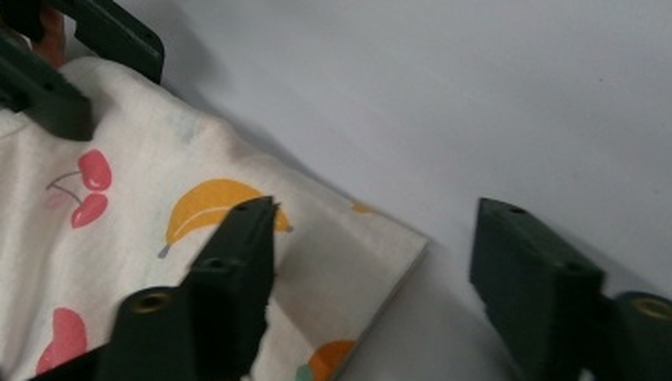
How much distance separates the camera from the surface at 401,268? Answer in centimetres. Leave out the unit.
10.8
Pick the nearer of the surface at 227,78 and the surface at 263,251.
surface at 263,251
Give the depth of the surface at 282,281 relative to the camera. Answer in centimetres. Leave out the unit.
10.5
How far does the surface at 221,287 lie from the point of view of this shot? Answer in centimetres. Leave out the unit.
6.3
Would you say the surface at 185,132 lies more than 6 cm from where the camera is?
yes
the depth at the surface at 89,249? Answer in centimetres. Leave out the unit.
13.5
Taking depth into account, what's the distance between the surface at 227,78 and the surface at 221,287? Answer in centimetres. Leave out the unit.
13.1
